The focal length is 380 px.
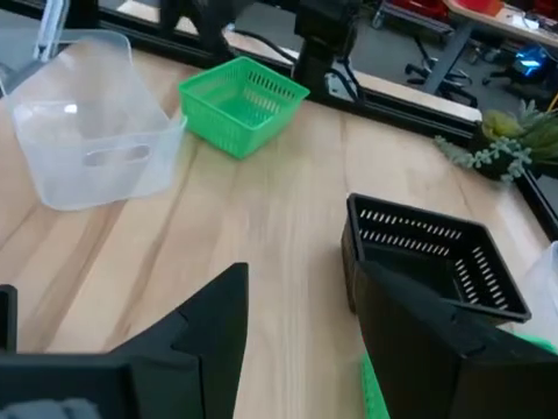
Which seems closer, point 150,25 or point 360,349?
point 360,349

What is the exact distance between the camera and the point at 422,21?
406.7 cm

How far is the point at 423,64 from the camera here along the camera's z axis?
11.635ft

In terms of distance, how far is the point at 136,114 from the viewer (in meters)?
0.45

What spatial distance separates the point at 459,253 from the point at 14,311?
1.317 feet

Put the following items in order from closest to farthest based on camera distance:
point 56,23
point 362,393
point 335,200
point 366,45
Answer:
point 362,393 < point 335,200 < point 56,23 < point 366,45

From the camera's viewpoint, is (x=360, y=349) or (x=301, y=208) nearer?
(x=360, y=349)

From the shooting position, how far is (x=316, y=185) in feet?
1.52

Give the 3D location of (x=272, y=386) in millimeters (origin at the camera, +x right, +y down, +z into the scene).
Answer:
(-5, 131, 277)

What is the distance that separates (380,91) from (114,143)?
19.75 inches

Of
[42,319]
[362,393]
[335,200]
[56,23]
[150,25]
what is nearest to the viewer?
[42,319]

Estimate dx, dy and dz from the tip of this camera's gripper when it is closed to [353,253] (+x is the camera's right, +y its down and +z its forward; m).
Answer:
(0.058, 0.018, 0.217)

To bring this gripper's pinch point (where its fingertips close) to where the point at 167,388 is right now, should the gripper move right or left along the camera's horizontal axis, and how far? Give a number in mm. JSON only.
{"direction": "left", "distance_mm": 19}

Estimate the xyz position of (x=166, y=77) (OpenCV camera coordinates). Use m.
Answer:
(-0.165, -0.194, 0.545)

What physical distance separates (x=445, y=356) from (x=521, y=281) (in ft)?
1.37

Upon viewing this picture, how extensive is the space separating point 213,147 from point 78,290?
0.768ft

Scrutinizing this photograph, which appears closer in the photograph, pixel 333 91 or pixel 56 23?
pixel 56 23

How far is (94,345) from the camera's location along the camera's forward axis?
0.26 meters

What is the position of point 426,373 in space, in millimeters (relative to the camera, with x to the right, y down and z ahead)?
(27, 30, 69)

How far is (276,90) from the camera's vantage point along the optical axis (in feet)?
1.72

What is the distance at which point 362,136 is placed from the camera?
1.895ft

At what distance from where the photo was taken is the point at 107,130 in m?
0.42

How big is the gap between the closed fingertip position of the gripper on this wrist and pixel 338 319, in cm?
24.4

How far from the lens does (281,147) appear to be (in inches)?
19.62

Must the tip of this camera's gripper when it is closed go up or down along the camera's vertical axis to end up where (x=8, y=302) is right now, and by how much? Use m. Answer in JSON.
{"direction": "down", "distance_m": 0.036}

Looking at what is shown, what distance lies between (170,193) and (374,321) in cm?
32.6

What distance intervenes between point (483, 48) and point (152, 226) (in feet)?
15.01
